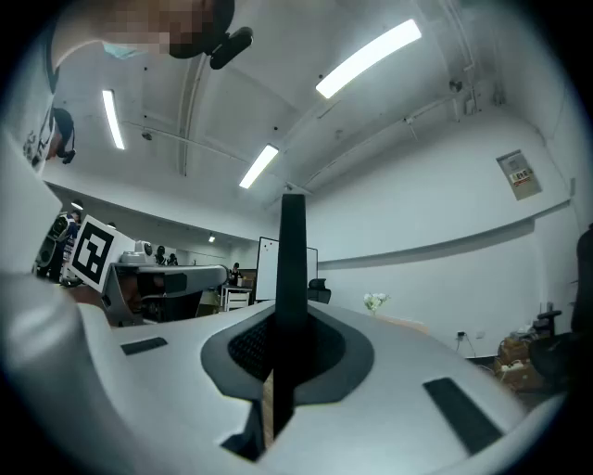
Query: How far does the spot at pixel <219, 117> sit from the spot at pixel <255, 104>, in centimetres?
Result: ~62 cm
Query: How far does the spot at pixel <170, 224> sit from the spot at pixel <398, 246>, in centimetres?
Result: ~747 cm
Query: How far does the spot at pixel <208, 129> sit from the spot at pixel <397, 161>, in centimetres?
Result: ~301 cm
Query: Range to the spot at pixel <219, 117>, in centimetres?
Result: Around 162 cm.
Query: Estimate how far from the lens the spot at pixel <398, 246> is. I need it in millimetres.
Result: Looks like 1473 mm.
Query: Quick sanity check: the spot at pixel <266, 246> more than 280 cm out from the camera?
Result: No
